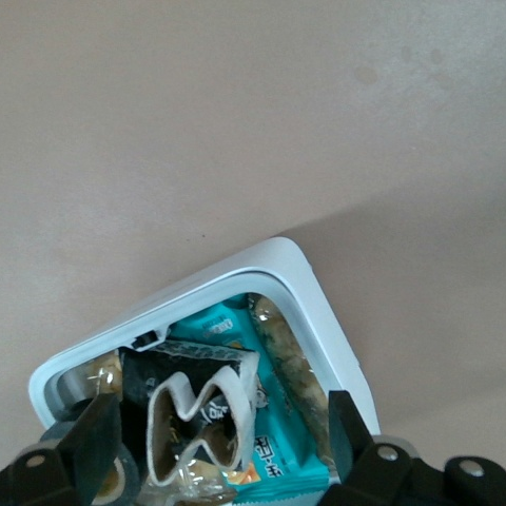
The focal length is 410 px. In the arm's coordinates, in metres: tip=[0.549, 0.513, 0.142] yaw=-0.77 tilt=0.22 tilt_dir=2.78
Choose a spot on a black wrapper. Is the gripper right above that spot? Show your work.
Black wrapper: pixel (166, 373)
Where the gripper would land: (232, 385)
Gap right in the picture: about -0.037 m
Gap up in the picture: about -0.005 m (measured in the arm's xy plane; from this camera angle, the point appears above the landing spot)
Picture right, in the arm's axes = (cos(yaw), sin(yaw)) = (cos(-0.77), sin(-0.77)) = (0.718, -0.696)
Picture up, in the arm's axes = (-sin(yaw), cos(yaw)) = (0.696, 0.718)
Move = gap right * picture right + gap up * picture up = -0.037 * (0.718, -0.696) + (-0.005) * (0.696, 0.718) = (-0.030, 0.022) m
Target = tip + move = (0.549, 0.513) + (-0.030, 0.022) = (0.519, 0.535) m
Distance to move = sqrt((-0.030)^2 + 0.022^2) = 0.037 m
Lined up (within 0.02 m)? 0.037 >= 0.02, so no
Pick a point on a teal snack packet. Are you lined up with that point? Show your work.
Teal snack packet: pixel (280, 454)
Where the gripper would land: (232, 385)
Gap right in the picture: about 0.020 m
Gap up in the picture: about -0.042 m
Picture right, in the arm's axes = (cos(yaw), sin(yaw)) = (cos(-0.77), sin(-0.77)) = (0.718, -0.696)
Picture up, in the arm's axes = (-sin(yaw), cos(yaw)) = (0.696, 0.718)
Move = gap right * picture right + gap up * picture up = 0.020 * (0.718, -0.696) + (-0.042) * (0.696, 0.718) = (-0.015, -0.044) m
Target = tip + move = (0.549, 0.513) + (-0.015, -0.044) = (0.534, 0.469) m
Distance to move = sqrt((-0.015)^2 + (-0.044)^2) = 0.046 m
Lined up (within 0.02 m)? 0.046 >= 0.02, so no
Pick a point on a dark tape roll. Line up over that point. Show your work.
Dark tape roll: pixel (130, 479)
Where the gripper would land: (232, 385)
Gap right in the picture: about -0.052 m
Gap up in the picture: about -0.053 m
Picture right, in the arm's axes = (cos(yaw), sin(yaw)) = (cos(-0.77), sin(-0.77)) = (0.718, -0.696)
Picture up, in the arm's axes = (-sin(yaw), cos(yaw)) = (0.696, 0.718)
Move = gap right * picture right + gap up * picture up = -0.052 * (0.718, -0.696) + (-0.053) * (0.696, 0.718) = (-0.074, -0.002) m
Target = tip + move = (0.549, 0.513) + (-0.074, -0.002) = (0.475, 0.511) m
Distance to move = sqrt((-0.074)^2 + (-0.002)^2) = 0.074 m
Lined up before the move (within 0.02 m)? 0.074 >= 0.02, so no
